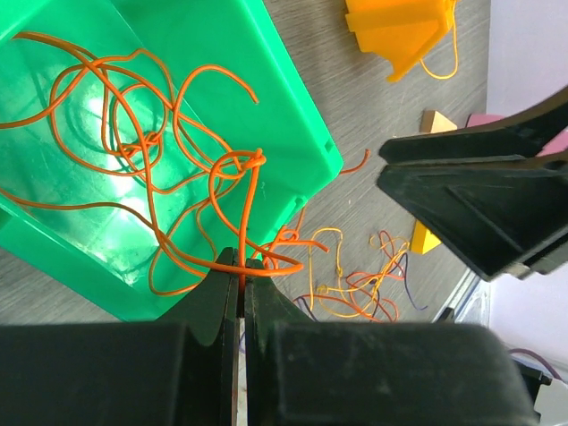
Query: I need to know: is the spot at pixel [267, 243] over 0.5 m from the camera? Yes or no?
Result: No
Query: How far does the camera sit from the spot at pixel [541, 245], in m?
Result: About 0.20 m
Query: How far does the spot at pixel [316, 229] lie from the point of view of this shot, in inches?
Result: About 13 in
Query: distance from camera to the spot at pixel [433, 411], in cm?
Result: About 3 cm
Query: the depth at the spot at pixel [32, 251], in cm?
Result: About 10 cm
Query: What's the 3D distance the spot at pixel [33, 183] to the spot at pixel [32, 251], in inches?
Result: About 3 in
